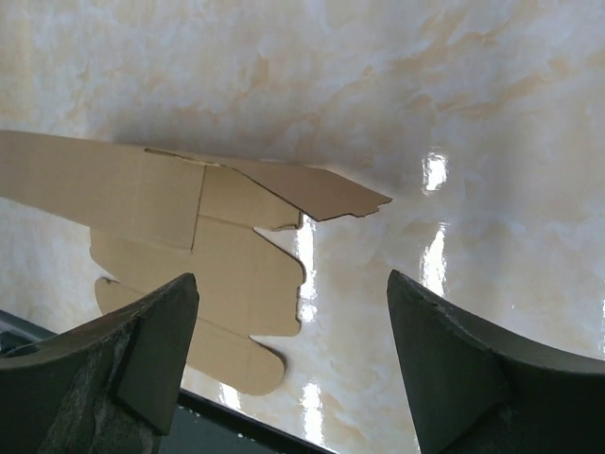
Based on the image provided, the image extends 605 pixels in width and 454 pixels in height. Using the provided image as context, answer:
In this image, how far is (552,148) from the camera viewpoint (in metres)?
0.175

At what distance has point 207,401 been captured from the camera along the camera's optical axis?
348 mm

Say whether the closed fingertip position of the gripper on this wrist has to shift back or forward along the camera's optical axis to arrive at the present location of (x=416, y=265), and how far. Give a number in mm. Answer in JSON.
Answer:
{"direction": "forward", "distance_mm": 70}

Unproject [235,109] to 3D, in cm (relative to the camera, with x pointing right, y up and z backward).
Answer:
(-4.8, 8.8, -26.8)

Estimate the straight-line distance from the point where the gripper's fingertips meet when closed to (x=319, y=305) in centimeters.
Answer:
11.7

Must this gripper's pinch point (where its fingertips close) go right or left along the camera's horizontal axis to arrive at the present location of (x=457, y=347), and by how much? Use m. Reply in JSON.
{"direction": "right", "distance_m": 0.040}

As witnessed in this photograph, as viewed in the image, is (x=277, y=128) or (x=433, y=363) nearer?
(x=433, y=363)

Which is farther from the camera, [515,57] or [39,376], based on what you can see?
[515,57]

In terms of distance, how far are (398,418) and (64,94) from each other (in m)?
0.430

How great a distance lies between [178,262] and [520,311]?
26.5cm

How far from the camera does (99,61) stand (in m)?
0.340

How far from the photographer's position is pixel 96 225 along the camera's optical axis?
20.4 cm

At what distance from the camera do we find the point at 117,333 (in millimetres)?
85

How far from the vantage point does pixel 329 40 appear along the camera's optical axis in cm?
22.3

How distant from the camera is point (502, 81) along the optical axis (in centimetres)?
18.0

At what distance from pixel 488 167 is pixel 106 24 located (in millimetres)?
339

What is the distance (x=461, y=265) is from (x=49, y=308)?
513 mm

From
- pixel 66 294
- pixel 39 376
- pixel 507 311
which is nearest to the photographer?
pixel 39 376

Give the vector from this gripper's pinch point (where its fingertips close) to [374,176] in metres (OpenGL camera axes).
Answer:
(0.047, 0.052, -0.074)

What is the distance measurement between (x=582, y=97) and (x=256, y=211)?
199 millimetres

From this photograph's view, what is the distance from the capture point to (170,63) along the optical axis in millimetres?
294

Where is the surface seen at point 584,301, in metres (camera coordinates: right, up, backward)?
(0.138, -0.035, -0.179)

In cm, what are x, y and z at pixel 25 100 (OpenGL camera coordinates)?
(-32.0, 14.9, -42.3)

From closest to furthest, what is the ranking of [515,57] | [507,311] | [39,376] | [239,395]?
1. [39,376]
2. [515,57]
3. [507,311]
4. [239,395]

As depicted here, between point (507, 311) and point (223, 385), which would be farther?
point (223, 385)

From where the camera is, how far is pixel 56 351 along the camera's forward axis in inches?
2.87

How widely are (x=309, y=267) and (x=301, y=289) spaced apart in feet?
0.064
